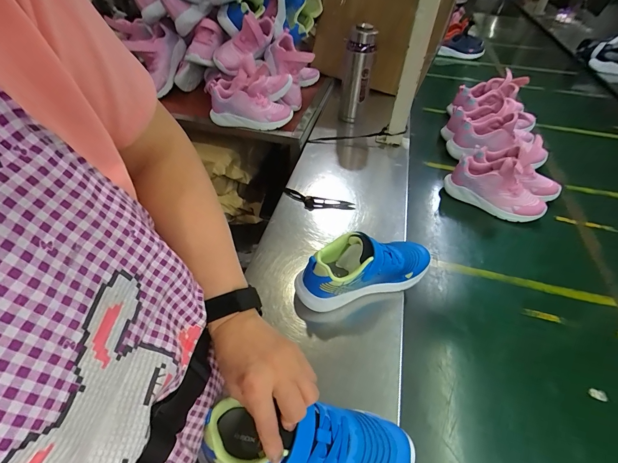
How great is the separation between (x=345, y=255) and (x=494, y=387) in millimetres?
287

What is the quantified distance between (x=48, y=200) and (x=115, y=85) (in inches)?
4.82

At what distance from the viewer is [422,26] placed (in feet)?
2.54

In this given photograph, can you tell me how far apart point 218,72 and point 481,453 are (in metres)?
1.04

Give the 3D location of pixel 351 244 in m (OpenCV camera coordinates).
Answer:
(0.066, 0.021, 0.490)

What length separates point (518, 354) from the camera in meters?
0.48

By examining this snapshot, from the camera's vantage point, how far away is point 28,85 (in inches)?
6.94

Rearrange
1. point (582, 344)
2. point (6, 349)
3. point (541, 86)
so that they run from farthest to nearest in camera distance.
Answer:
point (541, 86), point (582, 344), point (6, 349)

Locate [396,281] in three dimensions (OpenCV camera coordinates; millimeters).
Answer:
(139, 79, 500)

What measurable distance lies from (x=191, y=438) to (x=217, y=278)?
143mm

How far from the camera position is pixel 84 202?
0.19m

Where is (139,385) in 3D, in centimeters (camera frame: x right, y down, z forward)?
(-11.1, 10.1, 20.6)

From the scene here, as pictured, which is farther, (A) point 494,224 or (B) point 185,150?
(A) point 494,224

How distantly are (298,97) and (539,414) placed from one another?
89.8 centimetres

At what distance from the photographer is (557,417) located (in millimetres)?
433

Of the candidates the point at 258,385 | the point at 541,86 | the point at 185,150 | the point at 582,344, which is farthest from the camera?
the point at 541,86

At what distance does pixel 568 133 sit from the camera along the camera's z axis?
0.95 metres

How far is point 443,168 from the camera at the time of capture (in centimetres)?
83.1

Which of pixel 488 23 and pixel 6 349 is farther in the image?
pixel 488 23

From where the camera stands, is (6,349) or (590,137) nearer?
(6,349)

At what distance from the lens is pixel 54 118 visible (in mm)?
194

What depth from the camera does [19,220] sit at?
0.16m

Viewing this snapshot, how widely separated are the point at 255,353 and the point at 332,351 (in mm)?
193
